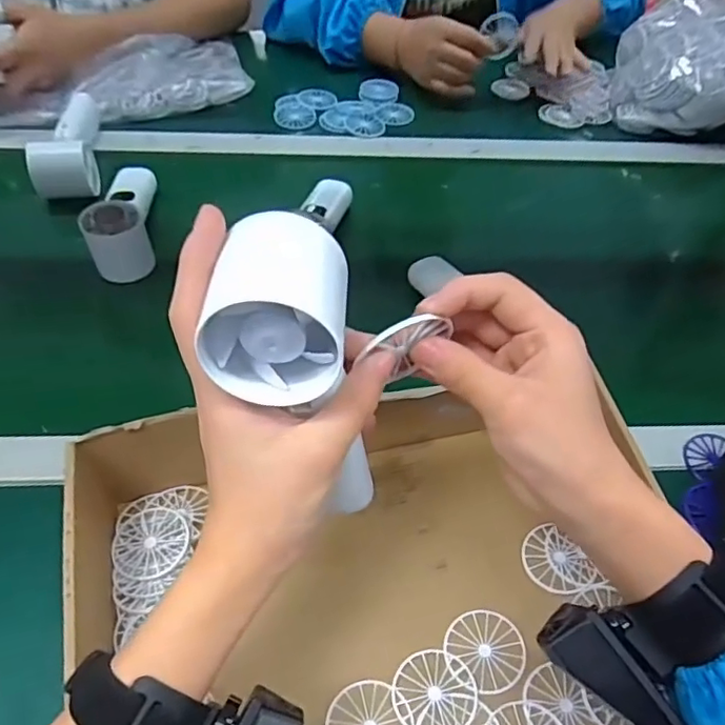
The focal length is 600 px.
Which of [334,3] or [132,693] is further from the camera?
[334,3]

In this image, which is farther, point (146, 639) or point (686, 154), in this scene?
point (686, 154)

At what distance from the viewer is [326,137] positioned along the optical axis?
76.5cm

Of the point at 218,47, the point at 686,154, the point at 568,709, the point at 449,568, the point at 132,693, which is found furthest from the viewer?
the point at 218,47

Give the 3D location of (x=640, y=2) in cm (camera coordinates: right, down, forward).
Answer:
(42.9, -54.1, 98.9)

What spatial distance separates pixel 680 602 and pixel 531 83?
0.81 metres

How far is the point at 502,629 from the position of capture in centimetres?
36.0

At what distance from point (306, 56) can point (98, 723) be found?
0.92 meters

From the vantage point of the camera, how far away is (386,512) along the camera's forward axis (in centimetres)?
41.5

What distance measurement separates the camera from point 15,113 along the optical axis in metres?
0.77

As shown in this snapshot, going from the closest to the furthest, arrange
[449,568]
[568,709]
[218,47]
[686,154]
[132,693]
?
1. [132,693]
2. [568,709]
3. [449,568]
4. [686,154]
5. [218,47]

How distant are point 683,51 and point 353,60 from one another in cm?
42.7

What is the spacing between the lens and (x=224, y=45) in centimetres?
91.2

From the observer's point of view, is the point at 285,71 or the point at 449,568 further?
the point at 285,71

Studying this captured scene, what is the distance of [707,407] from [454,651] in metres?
0.77

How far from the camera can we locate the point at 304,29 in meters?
0.91

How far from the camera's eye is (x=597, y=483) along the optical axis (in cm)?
25.5

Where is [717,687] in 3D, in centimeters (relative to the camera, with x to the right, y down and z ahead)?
(15.1, 13.9, 23.1)

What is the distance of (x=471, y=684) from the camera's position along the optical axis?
13.24 inches

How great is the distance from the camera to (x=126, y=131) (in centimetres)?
75.8

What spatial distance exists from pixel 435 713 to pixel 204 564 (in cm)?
18.2

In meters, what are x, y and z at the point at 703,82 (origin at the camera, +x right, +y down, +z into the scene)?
(0.413, -0.330, 0.760)

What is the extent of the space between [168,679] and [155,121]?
73.6cm
